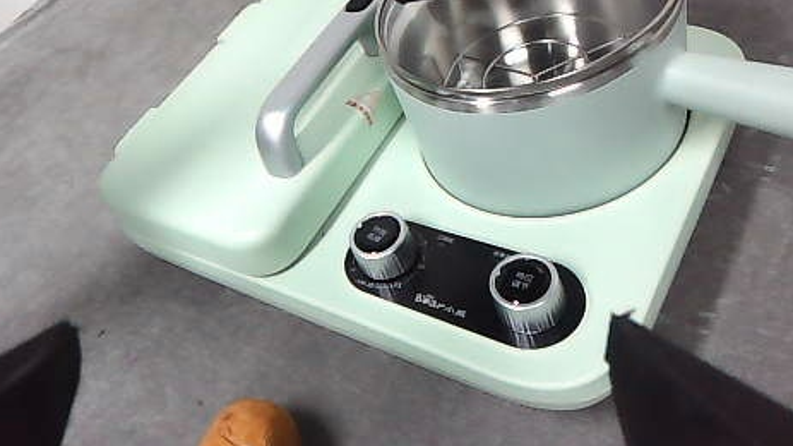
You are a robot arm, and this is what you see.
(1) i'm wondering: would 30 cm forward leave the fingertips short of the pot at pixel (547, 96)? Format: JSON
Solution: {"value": false}
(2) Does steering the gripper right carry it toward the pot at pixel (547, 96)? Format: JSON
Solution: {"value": true}
